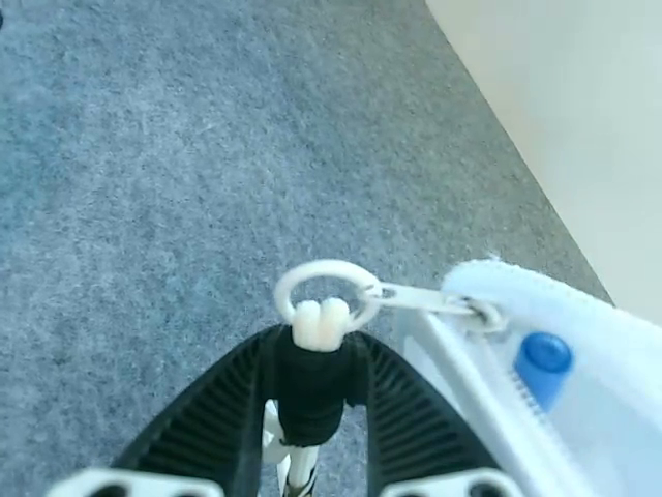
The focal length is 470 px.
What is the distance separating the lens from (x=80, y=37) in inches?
10.86

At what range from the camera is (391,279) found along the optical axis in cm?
32.1

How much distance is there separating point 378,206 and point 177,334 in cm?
18.4

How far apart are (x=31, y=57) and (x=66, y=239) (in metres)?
0.11

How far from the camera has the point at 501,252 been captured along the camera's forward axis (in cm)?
41.7

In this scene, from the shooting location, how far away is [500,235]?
430mm

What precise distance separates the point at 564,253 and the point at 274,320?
1.158 feet

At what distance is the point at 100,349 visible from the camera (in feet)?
0.66

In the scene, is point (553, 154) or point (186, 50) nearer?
point (186, 50)

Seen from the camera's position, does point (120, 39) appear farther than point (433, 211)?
No

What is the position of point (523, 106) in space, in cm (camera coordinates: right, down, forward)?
(21.0, -16.7, 54.7)

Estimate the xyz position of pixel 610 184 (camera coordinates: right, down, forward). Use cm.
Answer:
(27.5, -6.6, 48.3)

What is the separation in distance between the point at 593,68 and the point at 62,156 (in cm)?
49.6

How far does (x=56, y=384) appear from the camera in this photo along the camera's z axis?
0.606 ft

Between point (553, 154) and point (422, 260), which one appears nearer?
point (422, 260)

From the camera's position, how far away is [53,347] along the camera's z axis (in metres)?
0.19

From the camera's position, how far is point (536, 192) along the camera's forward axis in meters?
0.52
